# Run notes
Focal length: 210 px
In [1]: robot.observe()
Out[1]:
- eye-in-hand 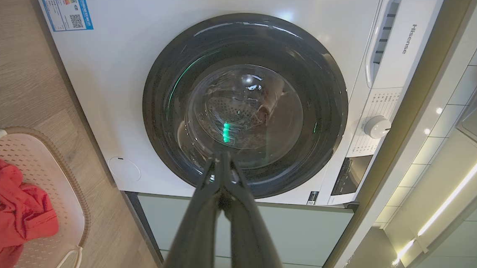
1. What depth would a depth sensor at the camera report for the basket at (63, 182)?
38.6 cm
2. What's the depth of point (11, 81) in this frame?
38.2 cm
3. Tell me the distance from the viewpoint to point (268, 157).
58.3 cm
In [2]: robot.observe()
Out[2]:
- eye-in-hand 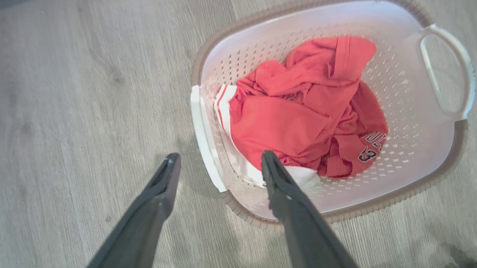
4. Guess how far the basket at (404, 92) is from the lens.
28.9 cm
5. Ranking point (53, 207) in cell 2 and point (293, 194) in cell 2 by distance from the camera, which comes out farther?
Point (53, 207) in cell 2
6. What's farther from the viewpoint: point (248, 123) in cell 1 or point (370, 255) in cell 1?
Point (370, 255) in cell 1
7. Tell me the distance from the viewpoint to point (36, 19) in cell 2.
36.5 cm
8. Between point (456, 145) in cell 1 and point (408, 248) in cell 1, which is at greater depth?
Point (408, 248) in cell 1
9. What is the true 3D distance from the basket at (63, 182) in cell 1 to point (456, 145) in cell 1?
164.9 cm
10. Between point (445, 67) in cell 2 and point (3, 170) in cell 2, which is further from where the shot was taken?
Point (445, 67) in cell 2
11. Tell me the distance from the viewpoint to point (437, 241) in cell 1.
117.2 cm
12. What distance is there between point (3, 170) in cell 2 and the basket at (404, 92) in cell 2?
69.6 cm
